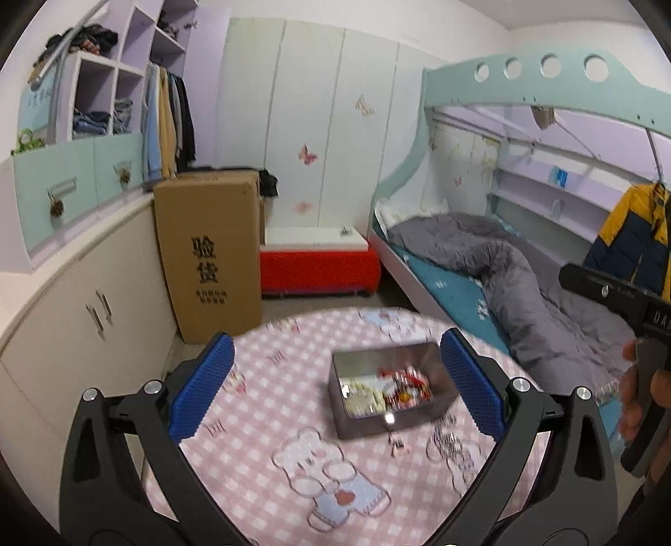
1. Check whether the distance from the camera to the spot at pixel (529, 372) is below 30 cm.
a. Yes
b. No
b.
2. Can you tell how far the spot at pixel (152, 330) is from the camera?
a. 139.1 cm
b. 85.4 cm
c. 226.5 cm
b.
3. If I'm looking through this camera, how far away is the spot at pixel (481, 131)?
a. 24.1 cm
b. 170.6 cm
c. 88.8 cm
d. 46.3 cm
b.
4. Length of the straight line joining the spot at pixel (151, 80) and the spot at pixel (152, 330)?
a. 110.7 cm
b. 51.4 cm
a.
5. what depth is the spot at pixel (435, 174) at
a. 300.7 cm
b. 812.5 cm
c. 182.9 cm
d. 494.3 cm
c.
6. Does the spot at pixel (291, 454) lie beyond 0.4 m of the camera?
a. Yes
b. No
b.
